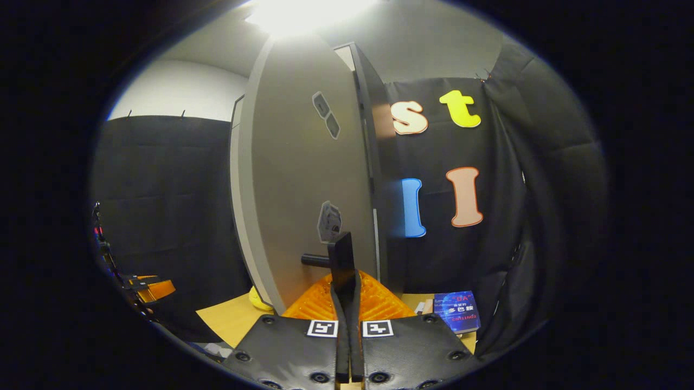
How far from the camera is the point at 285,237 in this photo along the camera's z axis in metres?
0.109

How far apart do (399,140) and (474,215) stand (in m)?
0.548

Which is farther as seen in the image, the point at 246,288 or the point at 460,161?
the point at 246,288

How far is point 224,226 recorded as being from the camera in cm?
115.9

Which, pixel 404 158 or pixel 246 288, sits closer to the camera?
pixel 404 158

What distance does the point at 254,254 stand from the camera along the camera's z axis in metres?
0.095

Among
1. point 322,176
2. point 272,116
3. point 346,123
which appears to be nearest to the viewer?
point 272,116

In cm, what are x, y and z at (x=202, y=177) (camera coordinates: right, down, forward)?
(-119.6, -19.8, 105.6)

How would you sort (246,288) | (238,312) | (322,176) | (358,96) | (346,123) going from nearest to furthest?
(322,176) → (346,123) → (358,96) → (238,312) → (246,288)

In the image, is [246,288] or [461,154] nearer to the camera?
[461,154]

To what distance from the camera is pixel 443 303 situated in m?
0.467

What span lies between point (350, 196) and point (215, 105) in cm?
240.0

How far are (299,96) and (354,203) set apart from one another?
157 millimetres

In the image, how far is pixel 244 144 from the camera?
8.8 cm

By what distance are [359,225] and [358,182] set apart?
0.067 meters

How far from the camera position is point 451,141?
2.273ft

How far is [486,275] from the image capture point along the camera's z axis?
2.012 ft

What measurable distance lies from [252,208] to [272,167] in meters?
0.033

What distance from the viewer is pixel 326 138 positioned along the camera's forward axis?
16.8 centimetres

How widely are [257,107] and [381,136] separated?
285 mm

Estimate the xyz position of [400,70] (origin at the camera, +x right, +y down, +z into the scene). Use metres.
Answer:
(0.333, -0.922, 0.779)

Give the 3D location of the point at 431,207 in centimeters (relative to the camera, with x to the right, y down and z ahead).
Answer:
(38.3, 4.5, 74.0)

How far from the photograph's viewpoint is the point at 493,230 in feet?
2.018
